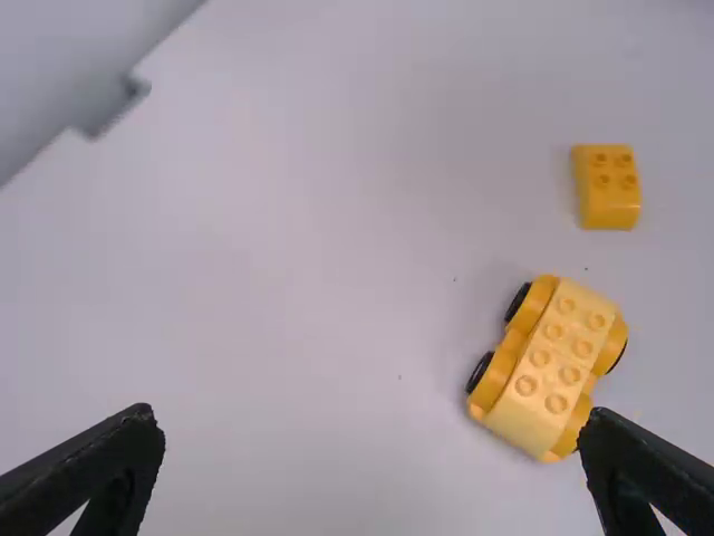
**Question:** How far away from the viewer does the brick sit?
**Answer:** 27.5 centimetres.

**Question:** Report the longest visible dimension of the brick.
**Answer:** 5.8 centimetres.

